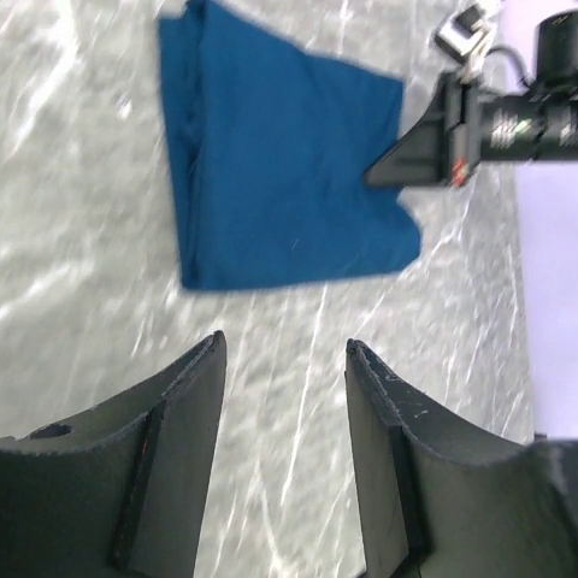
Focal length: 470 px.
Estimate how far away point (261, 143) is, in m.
0.367
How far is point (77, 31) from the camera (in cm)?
29.6
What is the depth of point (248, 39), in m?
0.369
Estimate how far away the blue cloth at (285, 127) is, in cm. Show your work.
Actual size: about 20.4 cm
Opposite edges: (276, 38), (303, 282)
Size in pixels = sqrt((303 - 276)^2 + (282 - 38)^2) = 245 px
Distance from the camera = focal length * actual size / size in pixels = 470 * 20.4 / 245 = 39.1 cm
